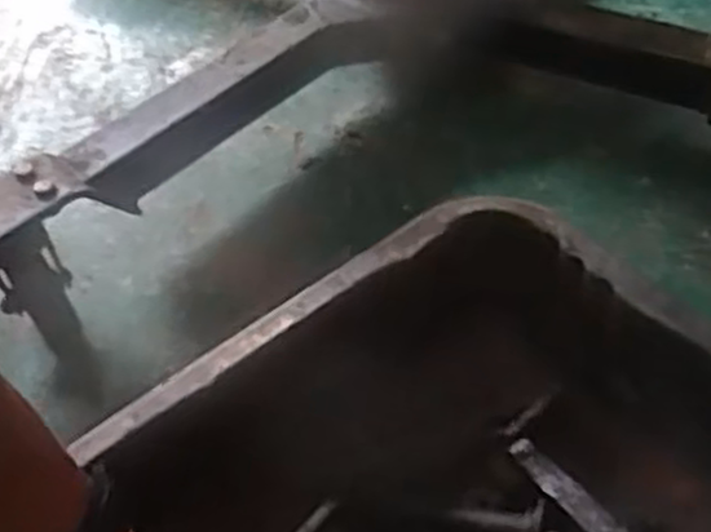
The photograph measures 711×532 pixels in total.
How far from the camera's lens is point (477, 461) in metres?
0.628

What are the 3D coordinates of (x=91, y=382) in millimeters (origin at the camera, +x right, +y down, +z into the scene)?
(-204, 90, 738)

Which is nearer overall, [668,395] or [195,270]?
[668,395]

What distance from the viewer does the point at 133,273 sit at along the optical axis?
0.797 metres

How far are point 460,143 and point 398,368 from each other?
0.259 m

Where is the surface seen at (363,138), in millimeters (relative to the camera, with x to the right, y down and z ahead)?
(8, -118, 865)

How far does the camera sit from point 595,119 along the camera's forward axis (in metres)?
0.825

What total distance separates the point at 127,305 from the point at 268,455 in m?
0.210

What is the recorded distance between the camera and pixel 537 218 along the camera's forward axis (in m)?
0.663

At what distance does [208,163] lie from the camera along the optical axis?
2.885 feet

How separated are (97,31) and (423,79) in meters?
0.403

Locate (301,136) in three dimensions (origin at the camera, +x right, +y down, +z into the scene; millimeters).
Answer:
(-52, -125, 896)

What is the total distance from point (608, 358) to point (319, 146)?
0.365m

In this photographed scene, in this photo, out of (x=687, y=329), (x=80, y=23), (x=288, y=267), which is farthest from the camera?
(x=80, y=23)

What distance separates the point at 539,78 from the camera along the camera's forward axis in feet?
2.747

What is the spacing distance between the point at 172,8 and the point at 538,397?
641 mm

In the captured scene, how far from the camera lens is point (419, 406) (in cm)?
65.4

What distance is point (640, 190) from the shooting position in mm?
799

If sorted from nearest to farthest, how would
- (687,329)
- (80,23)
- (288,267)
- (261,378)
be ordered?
(687,329)
(261,378)
(288,267)
(80,23)

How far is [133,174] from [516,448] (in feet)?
1.193

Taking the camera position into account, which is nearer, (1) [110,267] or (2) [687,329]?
(2) [687,329]

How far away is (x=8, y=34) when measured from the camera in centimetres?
104.8
